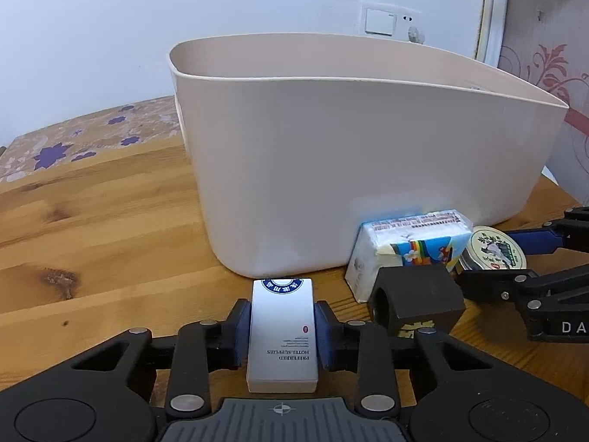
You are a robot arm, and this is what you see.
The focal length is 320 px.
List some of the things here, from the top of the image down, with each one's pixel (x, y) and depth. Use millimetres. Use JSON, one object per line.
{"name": "white wall switch", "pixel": [377, 21], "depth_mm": 542}
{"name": "beige plastic bin", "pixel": [294, 142], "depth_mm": 122}
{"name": "tissue box", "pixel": [439, 237], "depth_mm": 155}

